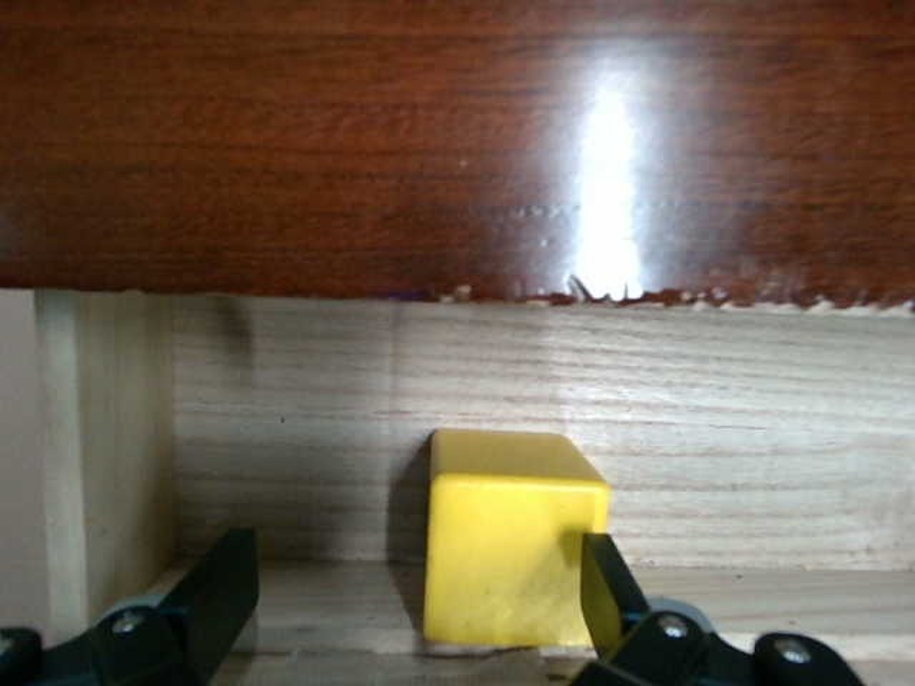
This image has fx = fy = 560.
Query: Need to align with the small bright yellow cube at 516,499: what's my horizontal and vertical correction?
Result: 2.6 cm to the right and 1.9 cm up, roughly.
